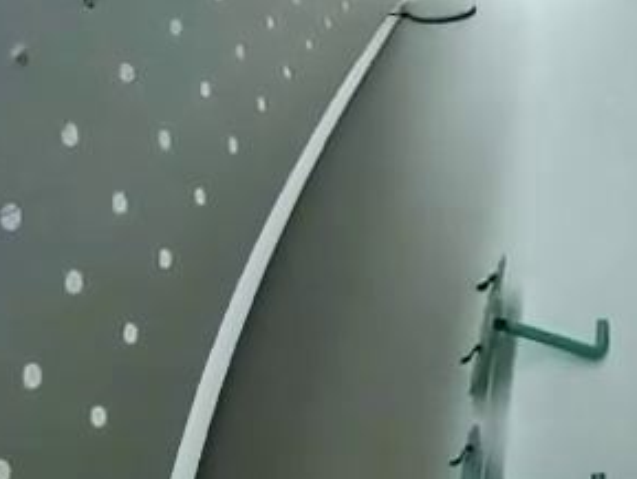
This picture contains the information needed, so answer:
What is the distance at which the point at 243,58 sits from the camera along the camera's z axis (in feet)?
0.565

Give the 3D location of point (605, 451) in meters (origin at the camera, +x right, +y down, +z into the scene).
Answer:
(0.080, 0.061, 0.106)

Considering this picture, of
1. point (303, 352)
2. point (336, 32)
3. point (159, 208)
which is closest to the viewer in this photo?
point (159, 208)

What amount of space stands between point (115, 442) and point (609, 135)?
0.234m

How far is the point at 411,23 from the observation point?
31.9 centimetres

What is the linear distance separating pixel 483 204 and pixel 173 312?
0.410ft

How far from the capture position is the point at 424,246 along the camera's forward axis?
177mm

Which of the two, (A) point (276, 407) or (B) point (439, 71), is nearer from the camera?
(A) point (276, 407)

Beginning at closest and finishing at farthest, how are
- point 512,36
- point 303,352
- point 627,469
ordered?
point 627,469, point 303,352, point 512,36

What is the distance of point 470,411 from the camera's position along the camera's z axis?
130 mm

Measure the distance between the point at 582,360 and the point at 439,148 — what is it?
121 millimetres

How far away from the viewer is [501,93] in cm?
22.9

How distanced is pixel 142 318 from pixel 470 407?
0.105 meters

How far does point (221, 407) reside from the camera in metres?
0.161

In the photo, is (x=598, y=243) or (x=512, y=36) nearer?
(x=598, y=243)

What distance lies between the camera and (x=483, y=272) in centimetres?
16.0

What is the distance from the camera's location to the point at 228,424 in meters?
0.156

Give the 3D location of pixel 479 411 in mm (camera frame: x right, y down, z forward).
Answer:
(48, 52, 128)

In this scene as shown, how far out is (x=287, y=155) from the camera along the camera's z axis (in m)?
0.212

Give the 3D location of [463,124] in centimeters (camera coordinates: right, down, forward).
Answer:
(6.8, -5.8, 21.9)

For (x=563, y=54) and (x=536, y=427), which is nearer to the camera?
(x=536, y=427)

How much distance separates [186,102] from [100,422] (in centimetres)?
9.8

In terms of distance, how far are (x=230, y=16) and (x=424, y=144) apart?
110 millimetres
